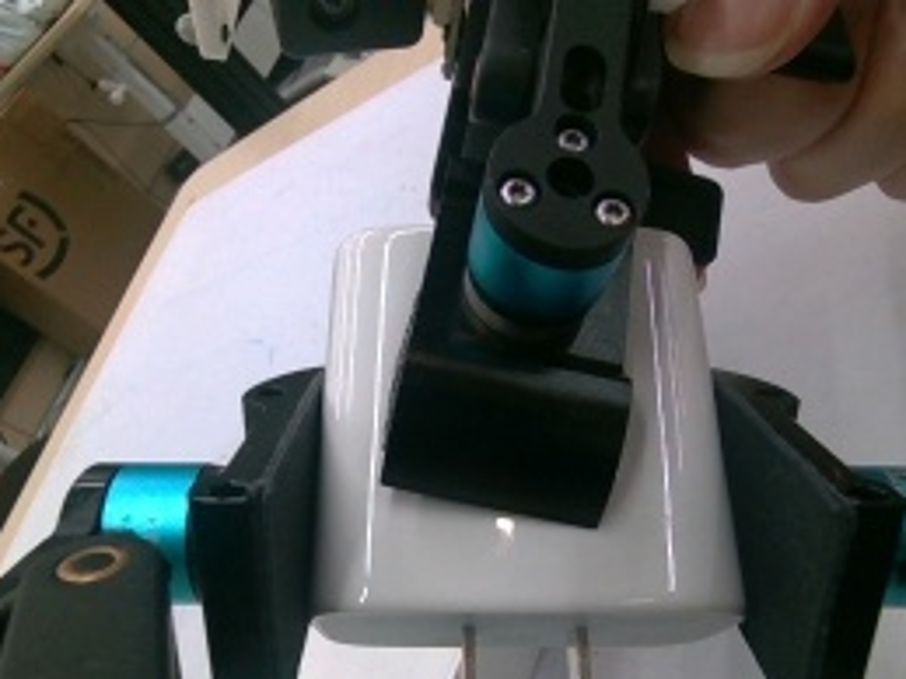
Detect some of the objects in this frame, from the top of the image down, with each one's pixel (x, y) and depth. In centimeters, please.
small metal screw: [519, 190]; 8.9 cm
small metal screw: [613, 211]; 9.0 cm

